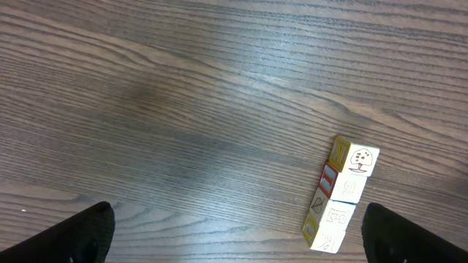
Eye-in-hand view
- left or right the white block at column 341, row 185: Right.
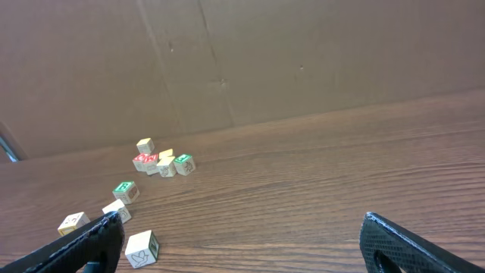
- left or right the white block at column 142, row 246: Left.
